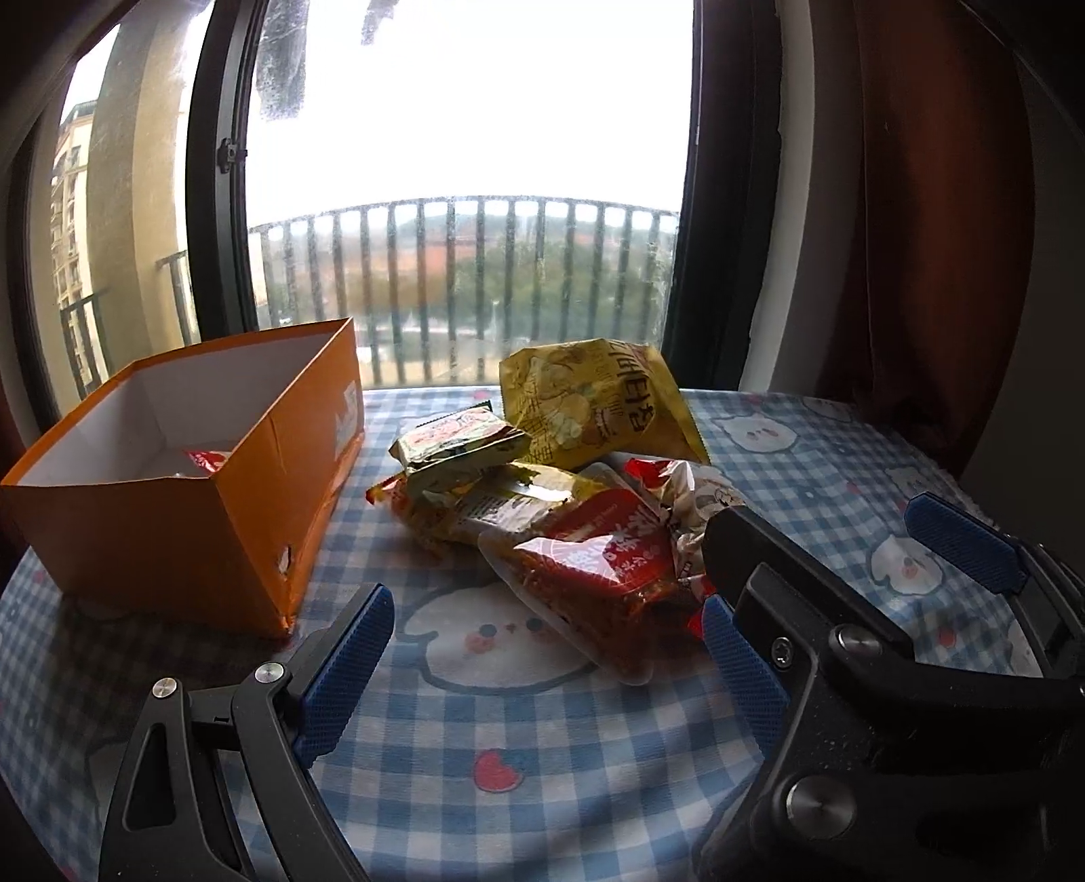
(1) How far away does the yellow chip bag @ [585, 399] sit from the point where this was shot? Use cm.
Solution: Roughly 32.4 cm.
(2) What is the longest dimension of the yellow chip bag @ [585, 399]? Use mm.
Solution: Roughly 155 mm.
